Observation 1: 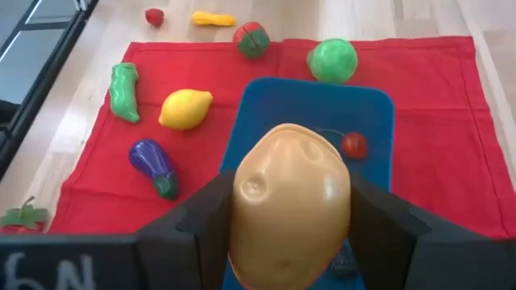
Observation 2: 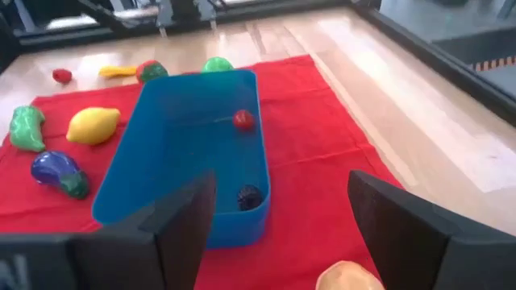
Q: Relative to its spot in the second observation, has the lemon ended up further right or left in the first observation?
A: right
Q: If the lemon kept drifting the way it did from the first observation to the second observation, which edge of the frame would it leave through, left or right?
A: left
